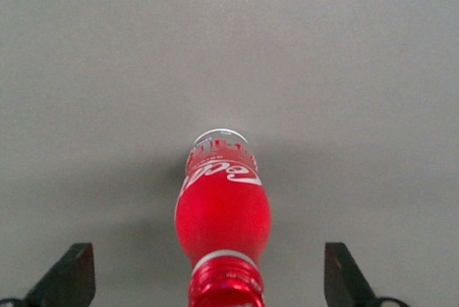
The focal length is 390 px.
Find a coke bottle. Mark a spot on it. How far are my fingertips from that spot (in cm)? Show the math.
Where the fingertips would meet: at (204, 249), depth ≈ 15.5 cm
Coke bottle: at (221, 208), depth ≈ 17.1 cm
Forward = object depth − fingertip depth = 17.1 − 15.5 = 1.6 cm
Right of the fingertips ≈ 0.6 cm
Down from the fingertips ≈ -1.3 cm
Distance = √(forward² + right² + down²) = √(1.6² + 0.6² + (-1.3)²) = 2.1 cm
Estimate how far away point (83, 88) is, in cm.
29.3
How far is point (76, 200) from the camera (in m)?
0.307
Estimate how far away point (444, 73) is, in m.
0.307
